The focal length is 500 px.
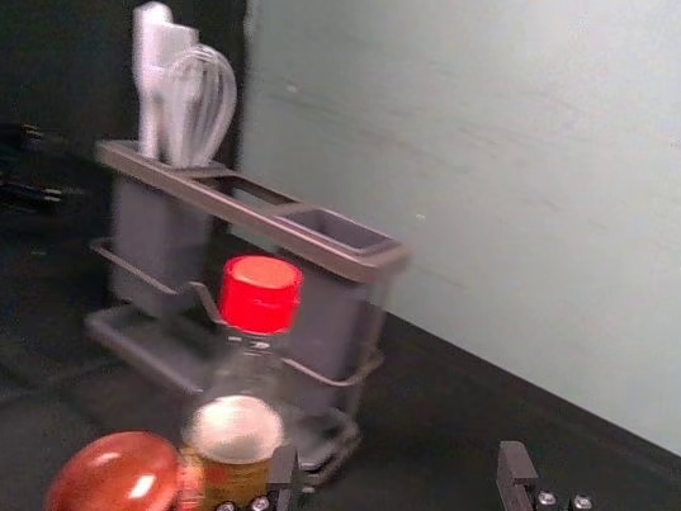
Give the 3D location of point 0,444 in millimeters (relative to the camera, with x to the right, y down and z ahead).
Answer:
(-207, 116, 307)

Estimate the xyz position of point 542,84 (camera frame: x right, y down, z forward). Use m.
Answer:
(0.290, -0.246, 0.712)

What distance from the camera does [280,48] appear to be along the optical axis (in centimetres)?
94.3

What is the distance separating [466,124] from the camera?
0.782 metres

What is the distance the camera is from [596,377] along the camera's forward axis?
2.433 ft

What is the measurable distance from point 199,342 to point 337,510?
0.187 meters

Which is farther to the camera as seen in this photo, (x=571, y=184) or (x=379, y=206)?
(x=379, y=206)

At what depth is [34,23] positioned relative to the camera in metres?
0.781

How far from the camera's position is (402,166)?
0.853 meters

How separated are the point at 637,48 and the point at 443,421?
558 mm

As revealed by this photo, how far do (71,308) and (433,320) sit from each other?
59.1 cm

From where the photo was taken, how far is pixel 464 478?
35.8 cm

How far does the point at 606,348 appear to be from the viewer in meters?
0.726

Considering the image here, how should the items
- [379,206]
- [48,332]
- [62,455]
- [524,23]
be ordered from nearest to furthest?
1. [62,455]
2. [48,332]
3. [524,23]
4. [379,206]

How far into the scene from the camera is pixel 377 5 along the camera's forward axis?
32.46 inches

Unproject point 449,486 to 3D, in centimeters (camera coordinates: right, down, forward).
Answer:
(7.9, 16.6, 34.8)

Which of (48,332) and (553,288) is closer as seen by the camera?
(48,332)

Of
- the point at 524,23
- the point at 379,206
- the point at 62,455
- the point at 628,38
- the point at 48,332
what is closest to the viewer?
the point at 62,455

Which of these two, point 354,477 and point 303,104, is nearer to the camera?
point 354,477

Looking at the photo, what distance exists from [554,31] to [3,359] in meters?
0.743

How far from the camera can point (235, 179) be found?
0.375 meters

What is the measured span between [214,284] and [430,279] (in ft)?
1.335

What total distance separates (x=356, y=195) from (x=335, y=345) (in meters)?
0.637
